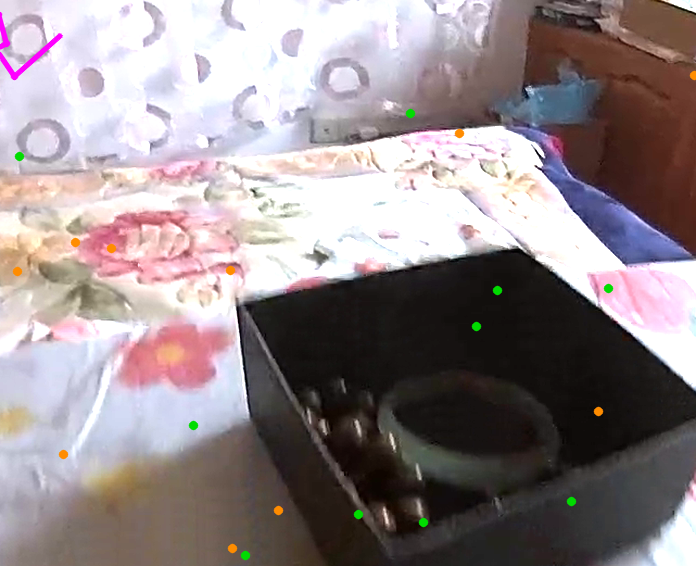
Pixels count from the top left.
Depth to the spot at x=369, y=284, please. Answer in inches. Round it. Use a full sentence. The picture puts the spot at x=369, y=284 at a depth of 10 inches.
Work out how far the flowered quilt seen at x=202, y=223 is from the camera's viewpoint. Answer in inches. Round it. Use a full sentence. The camera is separated from the flowered quilt seen at x=202, y=223 by 43 inches.
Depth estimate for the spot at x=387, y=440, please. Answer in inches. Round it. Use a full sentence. The z-distance from the camera to the spot at x=387, y=440 is 9 inches.
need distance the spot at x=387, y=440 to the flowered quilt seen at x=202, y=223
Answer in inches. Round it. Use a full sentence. The distance from the spot at x=387, y=440 to the flowered quilt seen at x=202, y=223 is 36 inches.
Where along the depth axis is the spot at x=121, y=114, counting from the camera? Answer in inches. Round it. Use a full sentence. The distance between the lens and the spot at x=121, y=114 is 74 inches.
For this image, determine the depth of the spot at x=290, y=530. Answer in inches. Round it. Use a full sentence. The estimated depth of the spot at x=290, y=530 from the camera is 9 inches.
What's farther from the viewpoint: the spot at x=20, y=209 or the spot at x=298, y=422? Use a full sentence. Comparing the spot at x=298, y=422 and the spot at x=20, y=209, the more distant object is the spot at x=20, y=209.
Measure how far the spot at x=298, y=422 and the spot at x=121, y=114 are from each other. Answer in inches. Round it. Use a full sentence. A straight line from the spot at x=298, y=422 to the spot at x=121, y=114 would be 74 inches long.
